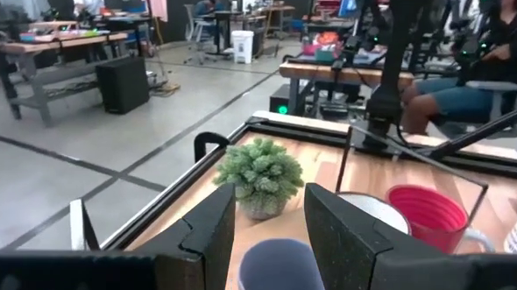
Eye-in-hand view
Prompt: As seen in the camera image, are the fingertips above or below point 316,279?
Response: above

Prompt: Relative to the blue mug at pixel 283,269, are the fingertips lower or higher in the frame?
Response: higher

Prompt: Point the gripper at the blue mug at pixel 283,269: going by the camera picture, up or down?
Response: down

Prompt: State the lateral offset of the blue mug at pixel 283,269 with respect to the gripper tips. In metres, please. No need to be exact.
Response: 0.03 m right

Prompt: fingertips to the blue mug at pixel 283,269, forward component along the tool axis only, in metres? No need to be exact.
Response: about 0.14 m

